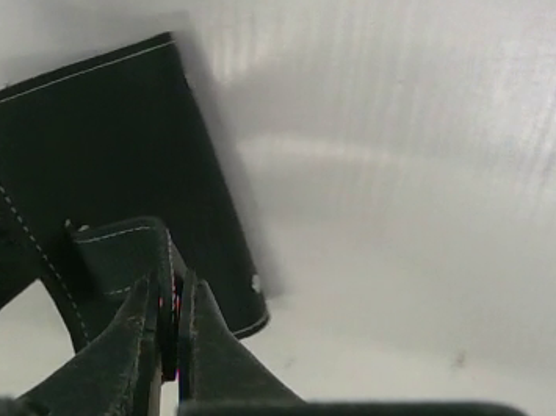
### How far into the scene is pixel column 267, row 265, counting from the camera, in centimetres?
Roughly 22.4 centimetres

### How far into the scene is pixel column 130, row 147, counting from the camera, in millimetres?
Roughly 191 millimetres

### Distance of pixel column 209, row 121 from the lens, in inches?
Roughly 7.9 inches

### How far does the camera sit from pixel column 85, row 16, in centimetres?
Roughly 19.1 centimetres

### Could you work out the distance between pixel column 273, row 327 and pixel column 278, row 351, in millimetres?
Roughly 12 millimetres

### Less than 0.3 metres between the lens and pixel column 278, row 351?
Yes

